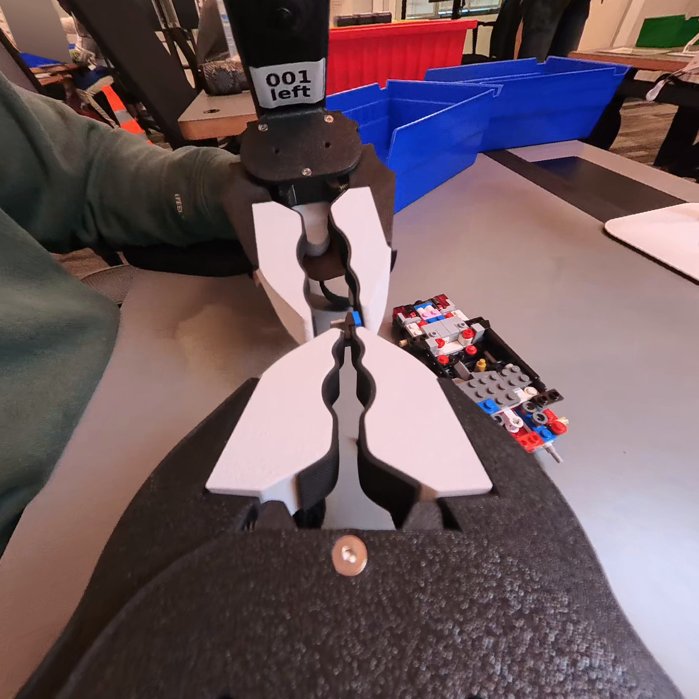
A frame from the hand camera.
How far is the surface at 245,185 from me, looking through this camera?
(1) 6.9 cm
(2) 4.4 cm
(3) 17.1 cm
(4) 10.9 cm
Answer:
(3)
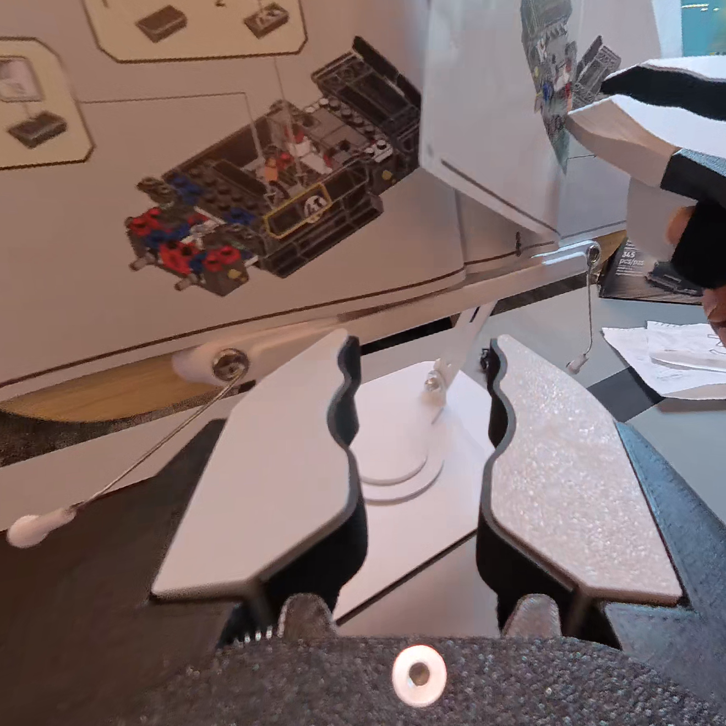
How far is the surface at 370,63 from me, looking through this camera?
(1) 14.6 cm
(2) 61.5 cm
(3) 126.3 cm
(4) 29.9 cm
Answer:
(1)
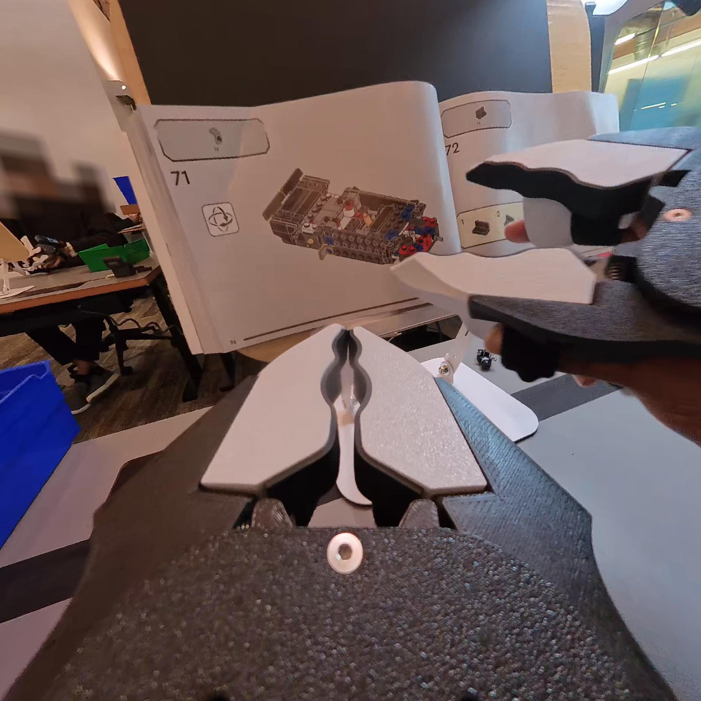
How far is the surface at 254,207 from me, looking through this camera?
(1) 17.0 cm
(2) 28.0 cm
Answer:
(1)
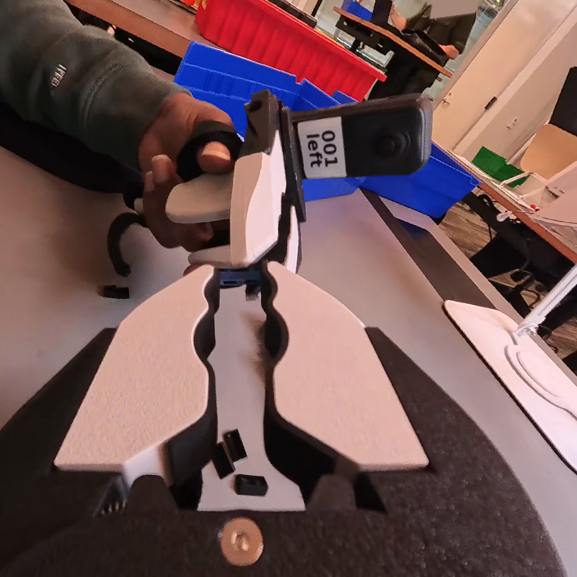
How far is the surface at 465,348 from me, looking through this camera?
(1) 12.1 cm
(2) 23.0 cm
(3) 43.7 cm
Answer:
(3)
